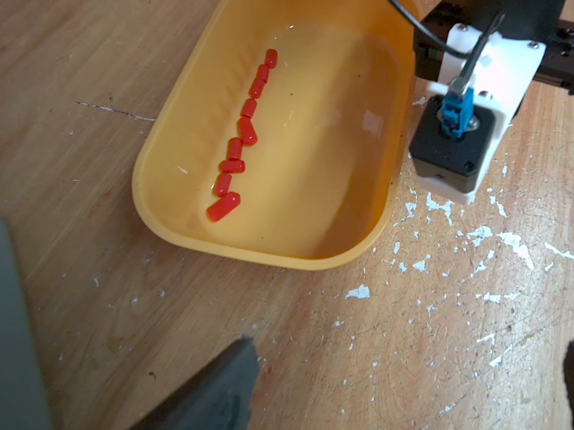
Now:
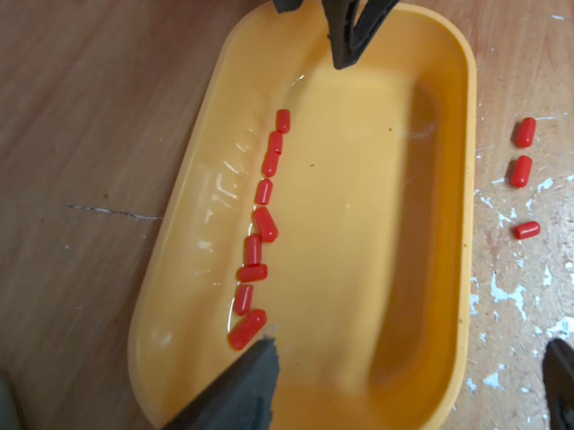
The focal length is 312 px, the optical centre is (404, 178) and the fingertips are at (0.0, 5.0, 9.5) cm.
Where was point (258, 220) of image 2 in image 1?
[242, 128]
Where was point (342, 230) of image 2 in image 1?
[311, 144]
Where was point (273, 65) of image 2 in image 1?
[268, 13]
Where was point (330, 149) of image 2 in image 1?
[308, 84]
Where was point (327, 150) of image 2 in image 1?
[305, 85]
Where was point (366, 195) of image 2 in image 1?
[333, 121]
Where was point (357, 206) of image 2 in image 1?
[325, 128]
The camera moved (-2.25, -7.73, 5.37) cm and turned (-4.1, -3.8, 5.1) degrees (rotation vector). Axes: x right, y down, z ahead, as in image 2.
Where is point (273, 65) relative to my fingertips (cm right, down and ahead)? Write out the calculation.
Same point in image 1: (268, 13)
Lens distortion: small, but non-square pixels can throw off triangulation
Estimated depth: about 24.9 cm
Right of the camera: about -10.4 cm
Down from the camera: about -8.5 cm
From the fingertips = (right, down, depth) - fingertips = (-10.4, -8.5, 24.9) - (0.0, 5.0, 9.5) = (-10.4, -13.5, 15.4) cm
Between the fingers? no
